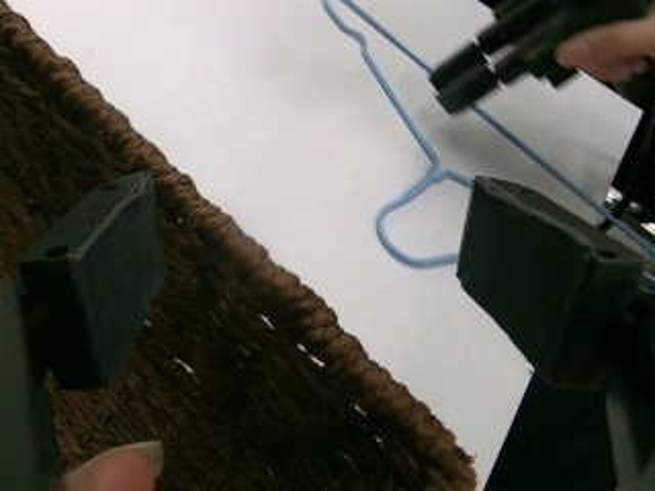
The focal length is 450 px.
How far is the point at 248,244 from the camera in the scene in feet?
0.357

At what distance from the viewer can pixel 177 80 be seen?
29.8cm

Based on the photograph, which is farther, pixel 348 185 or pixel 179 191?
pixel 348 185

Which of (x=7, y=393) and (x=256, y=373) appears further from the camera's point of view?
(x=256, y=373)

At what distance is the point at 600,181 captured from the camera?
0.424 meters

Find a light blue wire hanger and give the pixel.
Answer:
[402, 109]

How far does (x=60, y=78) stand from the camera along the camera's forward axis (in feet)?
0.380

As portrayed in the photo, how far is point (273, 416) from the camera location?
0.493 feet

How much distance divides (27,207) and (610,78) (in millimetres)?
373

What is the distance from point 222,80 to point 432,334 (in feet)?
0.737

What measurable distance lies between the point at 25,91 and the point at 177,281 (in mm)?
78

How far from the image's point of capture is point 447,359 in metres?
0.261

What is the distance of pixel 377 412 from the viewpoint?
102 millimetres

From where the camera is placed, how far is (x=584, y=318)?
3.16 inches

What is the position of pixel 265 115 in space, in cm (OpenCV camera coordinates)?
(-4.5, -9.2, 31.2)

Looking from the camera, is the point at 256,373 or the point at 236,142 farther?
the point at 236,142

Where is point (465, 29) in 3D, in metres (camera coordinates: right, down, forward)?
(0.148, -0.234, 0.493)

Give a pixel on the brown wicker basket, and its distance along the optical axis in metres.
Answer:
[283,307], 0.106 metres

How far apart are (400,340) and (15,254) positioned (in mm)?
203
